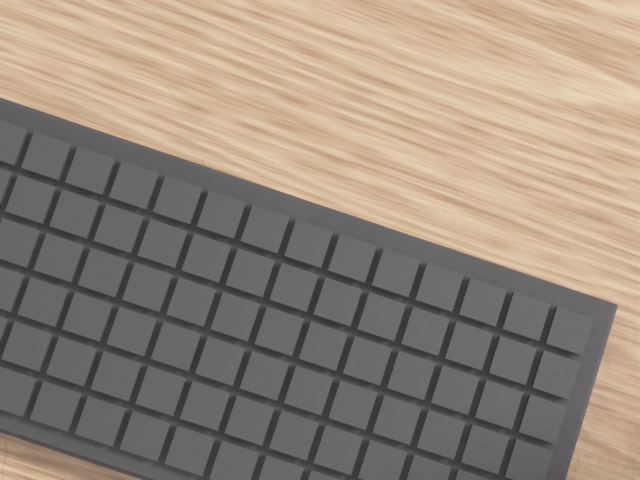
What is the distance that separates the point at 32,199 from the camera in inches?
17.33

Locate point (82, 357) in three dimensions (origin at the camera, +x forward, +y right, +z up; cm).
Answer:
(43.5, -9.6, -4.8)

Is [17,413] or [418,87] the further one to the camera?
[418,87]

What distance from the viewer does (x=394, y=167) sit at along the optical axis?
1.526 feet

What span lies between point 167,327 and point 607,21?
234 mm

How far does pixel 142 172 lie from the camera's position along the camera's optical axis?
1.454 ft

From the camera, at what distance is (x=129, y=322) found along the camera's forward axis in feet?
1.435

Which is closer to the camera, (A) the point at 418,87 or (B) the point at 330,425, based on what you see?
(B) the point at 330,425

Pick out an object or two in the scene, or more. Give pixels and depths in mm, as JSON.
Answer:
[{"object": "keyboard", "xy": [266, 328], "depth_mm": 439}]

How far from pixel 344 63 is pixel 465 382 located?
14.7cm

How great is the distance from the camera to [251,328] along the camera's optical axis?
43.9 centimetres

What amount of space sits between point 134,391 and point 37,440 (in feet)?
0.142

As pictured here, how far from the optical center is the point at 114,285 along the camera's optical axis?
438 millimetres

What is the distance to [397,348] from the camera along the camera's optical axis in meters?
0.444

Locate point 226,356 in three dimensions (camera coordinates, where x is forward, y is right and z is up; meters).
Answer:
(0.438, -0.038, -0.047)

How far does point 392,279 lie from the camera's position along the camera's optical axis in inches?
17.46

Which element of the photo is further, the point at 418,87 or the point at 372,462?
the point at 418,87

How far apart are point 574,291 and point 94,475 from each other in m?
0.215
